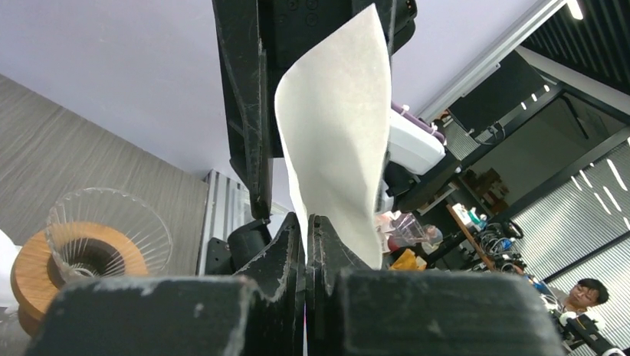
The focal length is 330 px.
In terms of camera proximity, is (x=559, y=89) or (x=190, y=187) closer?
(x=190, y=187)

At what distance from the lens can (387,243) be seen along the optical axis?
86.6 cm

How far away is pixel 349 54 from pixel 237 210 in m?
0.653

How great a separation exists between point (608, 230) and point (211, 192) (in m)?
3.879

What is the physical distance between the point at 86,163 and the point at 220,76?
0.276m

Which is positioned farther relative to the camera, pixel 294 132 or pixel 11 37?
pixel 11 37

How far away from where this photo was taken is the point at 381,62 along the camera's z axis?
12.9cm

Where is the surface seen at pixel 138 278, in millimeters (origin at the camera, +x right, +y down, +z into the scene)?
(-18, 10, 34)

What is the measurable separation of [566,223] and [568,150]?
804mm

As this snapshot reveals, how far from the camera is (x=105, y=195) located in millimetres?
291

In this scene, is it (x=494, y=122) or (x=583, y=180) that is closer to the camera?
(x=494, y=122)

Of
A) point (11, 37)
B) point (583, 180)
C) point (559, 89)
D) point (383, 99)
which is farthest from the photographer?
point (559, 89)

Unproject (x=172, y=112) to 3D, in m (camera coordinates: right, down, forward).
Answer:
(-0.286, -0.132, 0.659)

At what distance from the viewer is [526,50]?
415.8 cm

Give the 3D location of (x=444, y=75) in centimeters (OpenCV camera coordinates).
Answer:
(28.3, -22.4, 71.9)

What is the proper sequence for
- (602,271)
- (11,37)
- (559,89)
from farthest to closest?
(559,89) → (602,271) → (11,37)

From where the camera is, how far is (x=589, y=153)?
3392 millimetres

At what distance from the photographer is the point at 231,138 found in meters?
0.189

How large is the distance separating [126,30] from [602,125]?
14.406 feet

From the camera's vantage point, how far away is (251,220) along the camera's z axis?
755 millimetres

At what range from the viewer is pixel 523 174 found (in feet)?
12.248

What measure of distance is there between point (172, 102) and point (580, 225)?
3.965 meters

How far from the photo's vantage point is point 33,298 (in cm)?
24.4
